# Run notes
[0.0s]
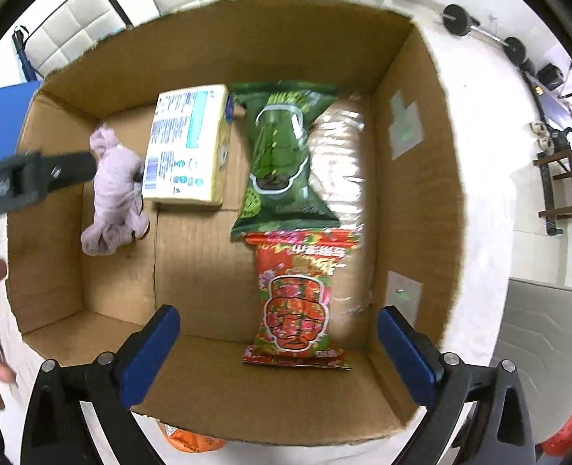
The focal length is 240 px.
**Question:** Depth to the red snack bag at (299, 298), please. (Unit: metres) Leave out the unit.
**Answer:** 0.160

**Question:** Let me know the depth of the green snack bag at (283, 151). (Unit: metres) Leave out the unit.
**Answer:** 0.145

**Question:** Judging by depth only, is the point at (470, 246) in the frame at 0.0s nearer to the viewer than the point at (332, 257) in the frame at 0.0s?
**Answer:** yes

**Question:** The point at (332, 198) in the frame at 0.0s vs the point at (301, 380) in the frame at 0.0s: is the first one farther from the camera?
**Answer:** yes

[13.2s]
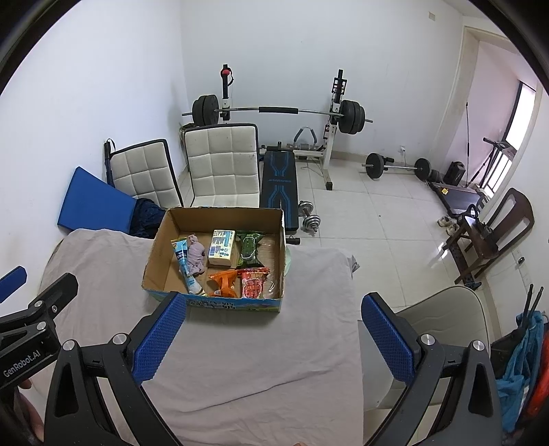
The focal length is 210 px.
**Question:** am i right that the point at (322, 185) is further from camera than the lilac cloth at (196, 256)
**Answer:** yes

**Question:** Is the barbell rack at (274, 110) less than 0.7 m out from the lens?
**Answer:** no

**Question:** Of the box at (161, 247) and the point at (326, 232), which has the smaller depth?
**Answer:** box at (161, 247)

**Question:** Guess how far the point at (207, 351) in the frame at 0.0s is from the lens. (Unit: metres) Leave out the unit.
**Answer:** 0.172

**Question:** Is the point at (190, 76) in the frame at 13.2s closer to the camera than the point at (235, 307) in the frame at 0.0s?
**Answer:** no

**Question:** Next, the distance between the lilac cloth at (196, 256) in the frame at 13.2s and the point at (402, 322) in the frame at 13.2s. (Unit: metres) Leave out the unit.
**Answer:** 0.518

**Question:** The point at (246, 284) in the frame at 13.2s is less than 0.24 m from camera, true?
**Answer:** no

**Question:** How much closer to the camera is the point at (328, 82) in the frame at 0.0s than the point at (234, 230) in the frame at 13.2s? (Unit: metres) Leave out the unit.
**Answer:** 0.440

